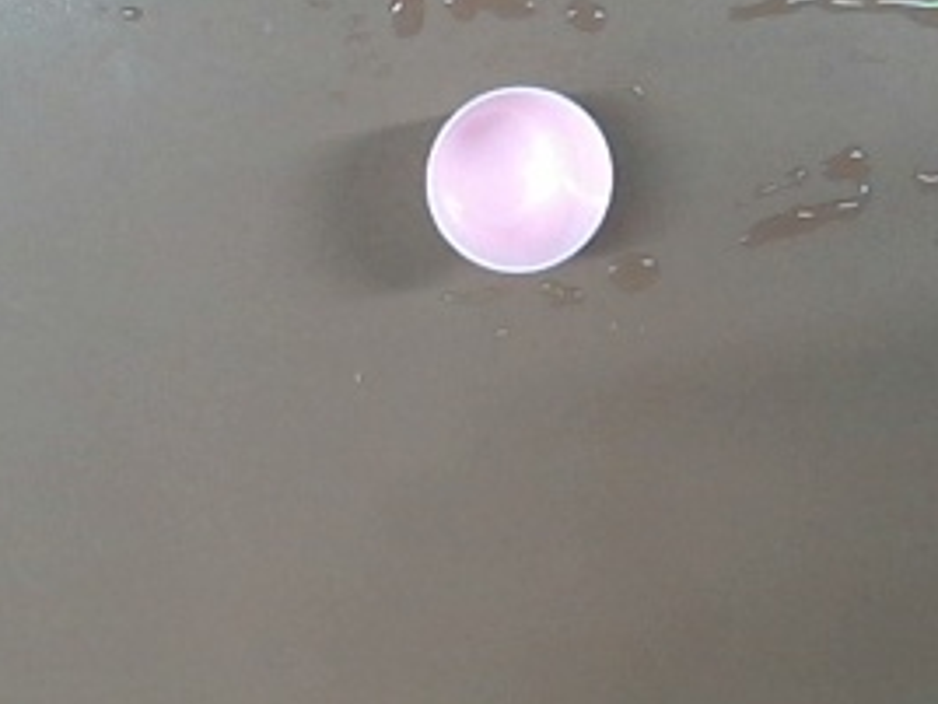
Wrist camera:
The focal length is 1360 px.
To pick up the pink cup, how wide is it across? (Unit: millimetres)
81 mm.
